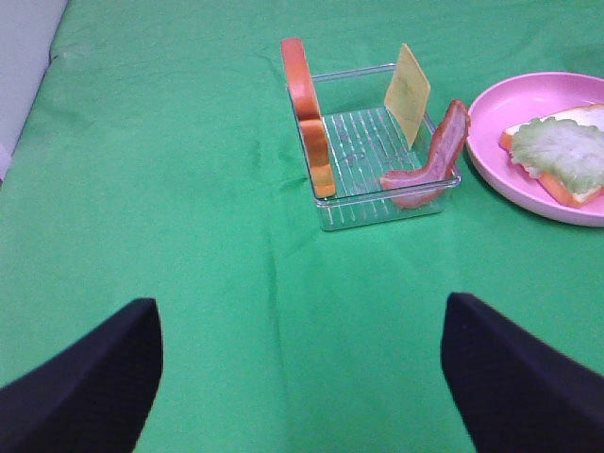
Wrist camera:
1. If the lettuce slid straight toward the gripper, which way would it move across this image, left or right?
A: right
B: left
B
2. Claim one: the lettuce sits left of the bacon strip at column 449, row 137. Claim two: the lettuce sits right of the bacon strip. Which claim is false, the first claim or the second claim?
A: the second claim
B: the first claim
B
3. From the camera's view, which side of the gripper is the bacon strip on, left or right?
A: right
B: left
A
